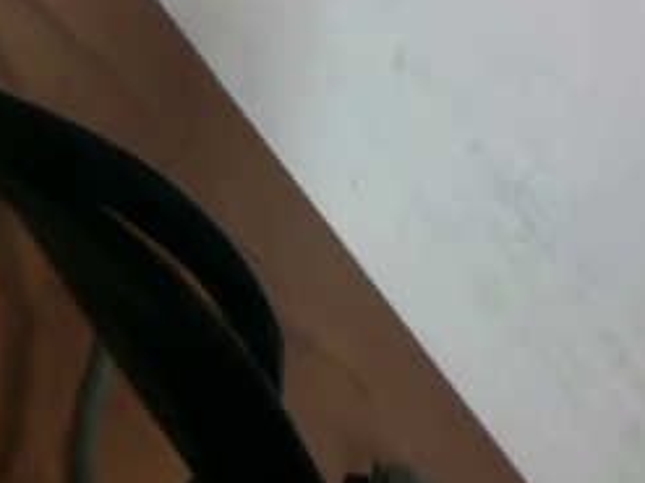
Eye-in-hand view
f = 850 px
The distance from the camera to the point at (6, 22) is 0.489 meters.
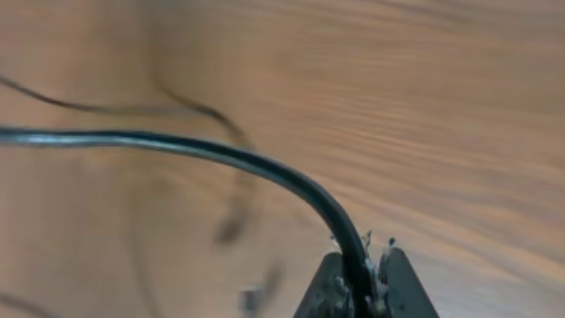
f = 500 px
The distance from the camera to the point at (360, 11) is 0.464 meters.
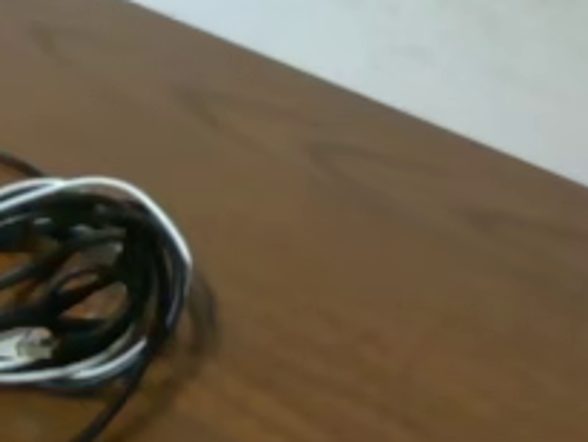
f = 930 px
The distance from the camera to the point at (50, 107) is 0.547 meters.
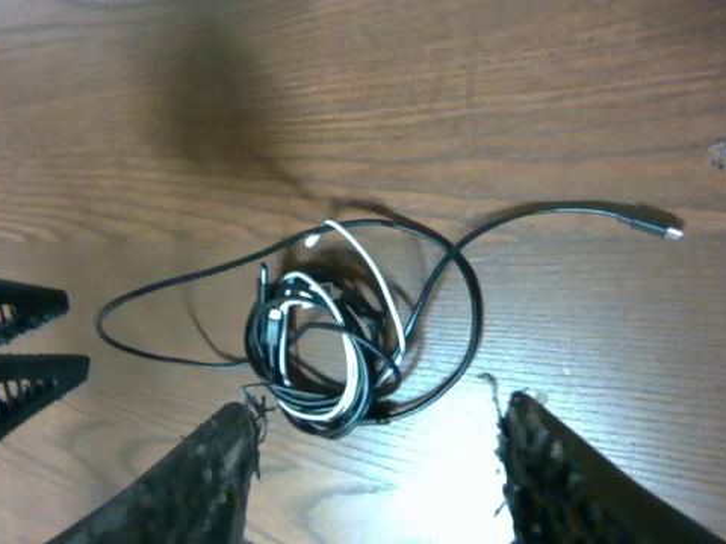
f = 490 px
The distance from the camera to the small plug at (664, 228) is 0.265 meters.
